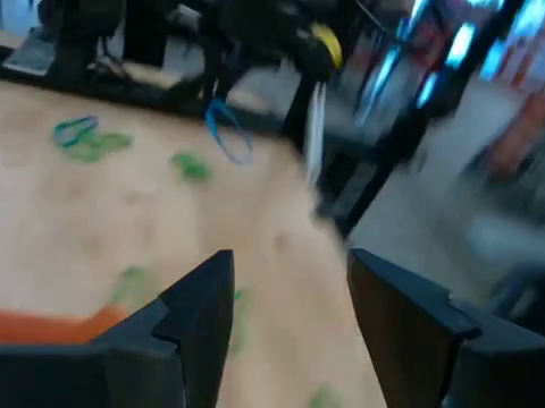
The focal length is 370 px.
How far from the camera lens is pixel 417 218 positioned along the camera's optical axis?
2440 mm

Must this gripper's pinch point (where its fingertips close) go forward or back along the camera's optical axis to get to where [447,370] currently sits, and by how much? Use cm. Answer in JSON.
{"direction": "back", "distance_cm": 4.8}

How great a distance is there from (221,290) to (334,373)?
28.0 cm

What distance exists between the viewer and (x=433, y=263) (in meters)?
2.076

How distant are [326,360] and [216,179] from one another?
0.266 meters

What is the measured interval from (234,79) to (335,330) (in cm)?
27.1

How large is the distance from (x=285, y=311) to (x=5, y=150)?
1.124 ft

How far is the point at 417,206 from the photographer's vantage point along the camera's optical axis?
258.3 cm

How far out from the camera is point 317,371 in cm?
32.0

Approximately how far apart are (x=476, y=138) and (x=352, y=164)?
313.0 centimetres

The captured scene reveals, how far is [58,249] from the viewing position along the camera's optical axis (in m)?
0.313

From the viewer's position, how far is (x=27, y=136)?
0.413 meters

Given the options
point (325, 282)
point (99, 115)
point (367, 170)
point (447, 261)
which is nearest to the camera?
point (325, 282)

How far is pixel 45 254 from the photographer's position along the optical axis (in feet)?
1.002

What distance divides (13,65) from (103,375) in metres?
0.595

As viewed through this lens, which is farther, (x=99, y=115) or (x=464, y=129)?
(x=464, y=129)

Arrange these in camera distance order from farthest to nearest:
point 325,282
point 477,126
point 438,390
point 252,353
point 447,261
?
point 477,126, point 447,261, point 325,282, point 252,353, point 438,390

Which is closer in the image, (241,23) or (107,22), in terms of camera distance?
(241,23)

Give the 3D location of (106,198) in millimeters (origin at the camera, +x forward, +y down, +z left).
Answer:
(383, -5, 177)

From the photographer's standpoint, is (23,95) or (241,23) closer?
(241,23)

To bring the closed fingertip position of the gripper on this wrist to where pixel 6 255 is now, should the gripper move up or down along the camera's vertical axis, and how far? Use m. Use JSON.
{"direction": "down", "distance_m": 0.022}

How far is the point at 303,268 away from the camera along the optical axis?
16.50 inches

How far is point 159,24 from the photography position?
837mm

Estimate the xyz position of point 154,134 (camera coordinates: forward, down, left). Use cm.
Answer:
(51.8, -9.9, 16.8)

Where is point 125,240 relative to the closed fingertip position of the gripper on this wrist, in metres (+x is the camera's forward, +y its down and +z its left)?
(0.240, 0.016, 0.148)

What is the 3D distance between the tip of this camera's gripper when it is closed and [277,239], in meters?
0.332

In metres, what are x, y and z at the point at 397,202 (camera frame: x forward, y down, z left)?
(2.532, -0.010, -0.847)
